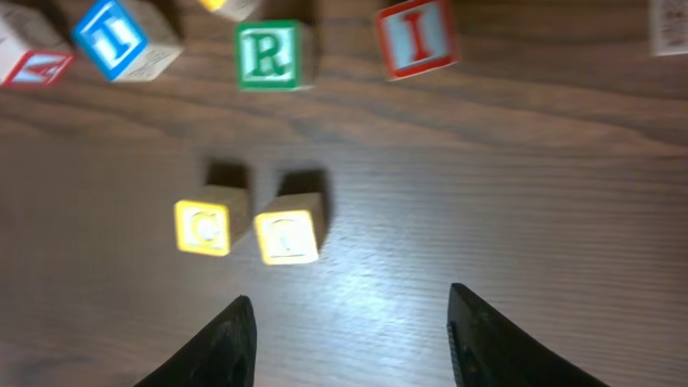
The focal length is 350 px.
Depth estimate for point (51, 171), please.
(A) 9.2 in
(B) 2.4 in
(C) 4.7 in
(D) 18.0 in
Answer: (A)
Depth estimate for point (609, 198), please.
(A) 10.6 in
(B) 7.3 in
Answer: (B)
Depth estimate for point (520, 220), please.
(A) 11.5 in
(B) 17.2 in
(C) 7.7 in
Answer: (C)
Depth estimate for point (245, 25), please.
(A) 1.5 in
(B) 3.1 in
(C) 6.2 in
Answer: (C)
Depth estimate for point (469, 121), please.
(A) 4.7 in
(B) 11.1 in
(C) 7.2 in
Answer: (C)
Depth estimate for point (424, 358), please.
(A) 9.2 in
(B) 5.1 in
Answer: (A)
